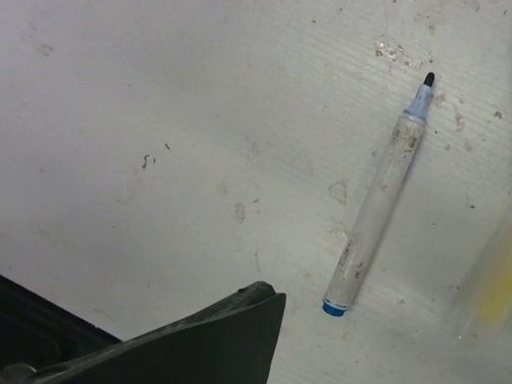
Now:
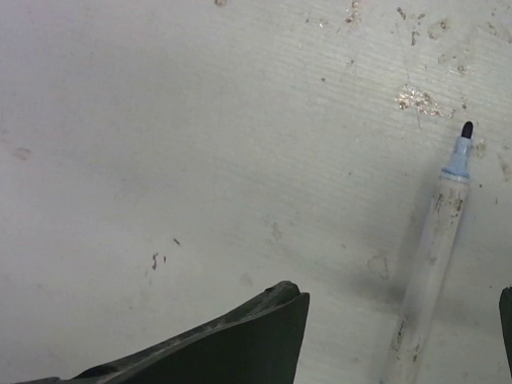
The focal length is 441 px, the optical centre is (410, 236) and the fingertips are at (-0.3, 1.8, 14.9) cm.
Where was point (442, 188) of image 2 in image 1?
[400, 125]
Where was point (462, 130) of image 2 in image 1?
[425, 79]
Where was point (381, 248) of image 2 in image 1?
[343, 176]
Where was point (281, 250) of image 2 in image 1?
[257, 166]
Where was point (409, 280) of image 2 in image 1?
[362, 205]
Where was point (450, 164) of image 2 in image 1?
[411, 107]
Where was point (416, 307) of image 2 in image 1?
[363, 228]
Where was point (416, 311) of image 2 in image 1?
[363, 231]
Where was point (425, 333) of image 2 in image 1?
[370, 253]
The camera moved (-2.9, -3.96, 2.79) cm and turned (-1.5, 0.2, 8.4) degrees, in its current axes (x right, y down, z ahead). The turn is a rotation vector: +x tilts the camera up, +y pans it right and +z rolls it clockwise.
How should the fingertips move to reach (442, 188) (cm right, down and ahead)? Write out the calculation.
Match in image 1: (400, 125)
Lens distortion: small
Without the rotation = (400, 125) rotated by (1.5, -0.2, -8.4) degrees = (381, 115)
Disparity in y = 115 − 188 = -73 px
Pixels from centre = 115 − 236 = -121 px
Depth = (focal length × move down − pixels from centre × move ahead) / disparity = (441 × (-3.96) − (-121) × 2.79) / (-73) = (-1746.36 − (-337.59)) / (-73) = -1408.77 / (-73) = 19.3 cm
Right of the camera = (x − centre x) × depth / focal length = (442 − 410) × 19.3 / 441 = 1.4 cm
Down from the camera = (y − centre y) × depth / focal length = (188 − 236) × 19.3 / 441 = -2.1 cm
From the fingertips = (right, down, depth) − fingertips = (1.4, -2.1, 19.3) − (-0.3, 1.8, 14.9) = (1.7, -3.9, 4.4) cm
Between the fingers? no
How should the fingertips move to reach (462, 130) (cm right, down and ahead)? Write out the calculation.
Match in image 1: (425, 79)
Lens distortion: small
Without the rotation = (425, 79) rotated by (1.5, -0.2, -8.4) degrees = (399, 66)
Disparity in y = 66 − 130 = -64 px
Pixels from centre = 66 − 236 = -170 px
Depth = (focal length × move down − pixels from centre × move ahead) / disparity = (441 × (-3.96) − (-170) × 2.79) / (-64) = (-1746.36 − (-474.3)) / (-64) = -1272.06 / (-64) = 19.9 cm
Right of the camera = (x − centre x) × depth / focal length = (462 − 410) × 19.9 / 441 = 2.3 cm
Down from the camera = (y − centre y) × depth / focal length = (130 − 236) × 19.9 / 441 = -4.8 cm
From the fingertips = (right, down, depth) − fingertips = (2.3, -4.8, 19.9) − (-0.3, 1.8, 14.9) = (2.6, -6.6, 5.0) cm
Between the fingers? no
